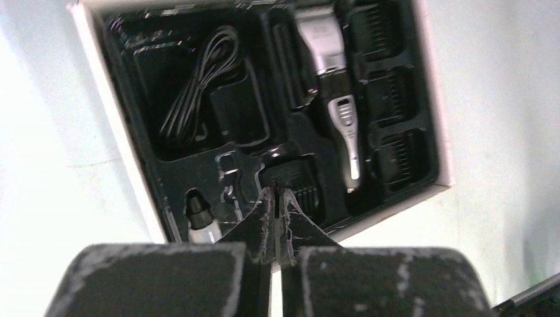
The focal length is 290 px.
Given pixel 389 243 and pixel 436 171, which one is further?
pixel 389 243

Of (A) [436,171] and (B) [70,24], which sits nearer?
(B) [70,24]

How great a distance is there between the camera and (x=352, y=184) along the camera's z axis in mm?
262

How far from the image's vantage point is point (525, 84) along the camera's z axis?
0.41 meters

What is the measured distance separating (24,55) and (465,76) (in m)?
0.46

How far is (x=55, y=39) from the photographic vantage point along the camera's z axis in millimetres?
206

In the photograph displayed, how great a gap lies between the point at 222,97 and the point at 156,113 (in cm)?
5.2

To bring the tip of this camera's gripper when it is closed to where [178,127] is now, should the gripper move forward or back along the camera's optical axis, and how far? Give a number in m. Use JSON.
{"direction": "forward", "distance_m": 0.060}

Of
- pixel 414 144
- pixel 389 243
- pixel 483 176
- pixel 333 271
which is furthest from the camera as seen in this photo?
pixel 483 176

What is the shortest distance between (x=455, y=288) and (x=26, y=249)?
0.911ft

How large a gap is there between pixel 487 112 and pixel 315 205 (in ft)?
1.01

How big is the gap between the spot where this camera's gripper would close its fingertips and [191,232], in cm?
8.8

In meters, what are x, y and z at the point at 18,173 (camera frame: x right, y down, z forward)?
(-0.190, 0.010, 0.203)

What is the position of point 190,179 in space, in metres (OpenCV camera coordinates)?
(-0.064, 0.014, 0.198)

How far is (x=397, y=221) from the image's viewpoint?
1.114ft

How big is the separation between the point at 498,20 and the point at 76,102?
50.4 cm

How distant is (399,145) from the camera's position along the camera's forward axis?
0.888 feet

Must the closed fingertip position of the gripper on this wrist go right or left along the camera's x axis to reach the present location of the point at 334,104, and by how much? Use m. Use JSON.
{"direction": "right", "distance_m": 0.046}

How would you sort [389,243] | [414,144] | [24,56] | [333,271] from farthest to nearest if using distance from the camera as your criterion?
[389,243]
[414,144]
[24,56]
[333,271]

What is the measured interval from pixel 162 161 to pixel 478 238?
1.408ft

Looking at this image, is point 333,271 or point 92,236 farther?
point 92,236

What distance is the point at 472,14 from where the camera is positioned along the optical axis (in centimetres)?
36.5

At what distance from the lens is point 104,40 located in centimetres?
17.1

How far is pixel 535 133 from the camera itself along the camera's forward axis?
1.416 ft

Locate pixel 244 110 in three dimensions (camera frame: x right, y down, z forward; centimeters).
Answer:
(-3.2, -4.1, 24.1)

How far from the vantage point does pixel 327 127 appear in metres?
0.24

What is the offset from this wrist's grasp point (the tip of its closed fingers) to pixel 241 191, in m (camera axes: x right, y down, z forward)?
(-0.029, 0.006, 0.064)
